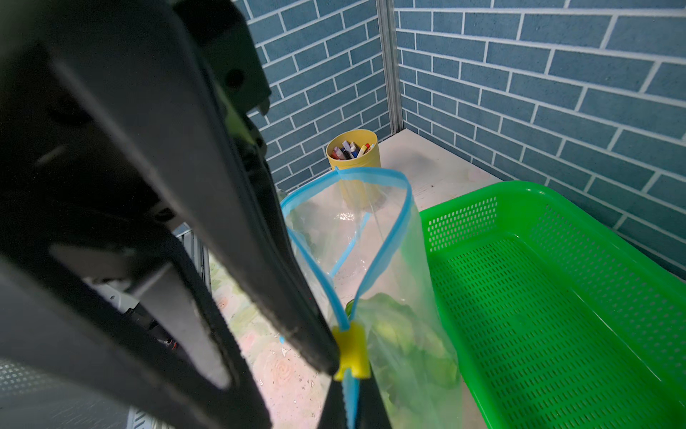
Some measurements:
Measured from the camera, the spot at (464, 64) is 0.53 m away.
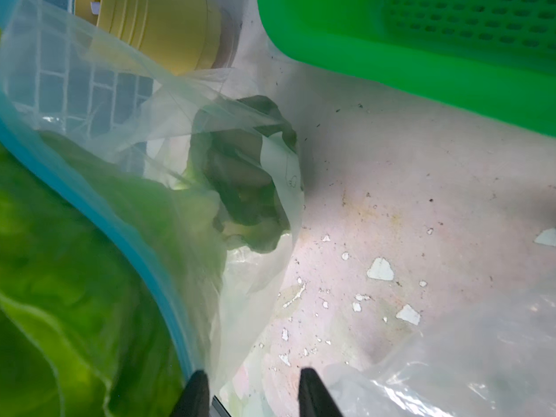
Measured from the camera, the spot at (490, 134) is 0.20 m away.
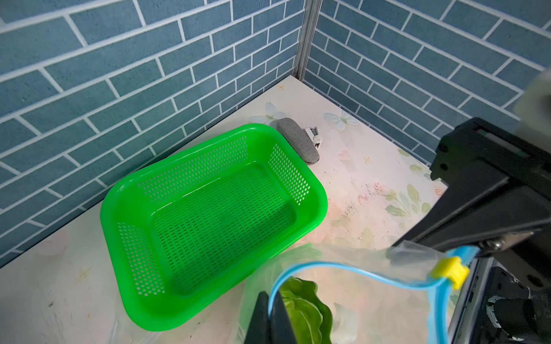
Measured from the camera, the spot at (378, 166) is 0.55 m away.
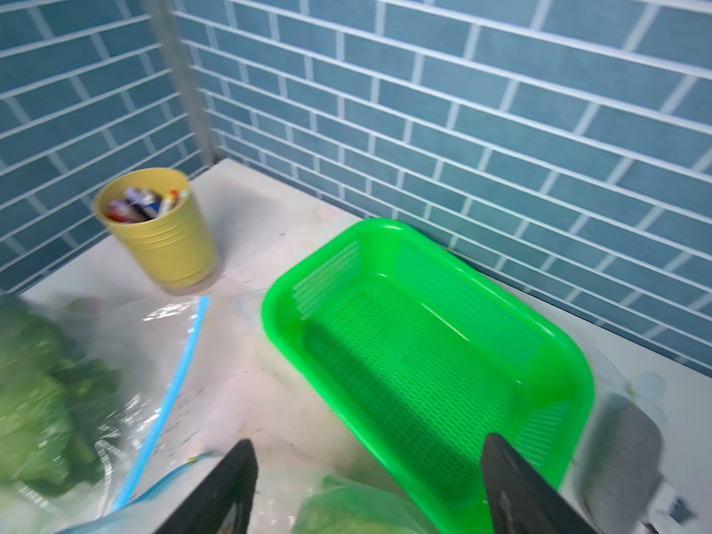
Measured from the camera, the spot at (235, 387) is 0.42 m away.
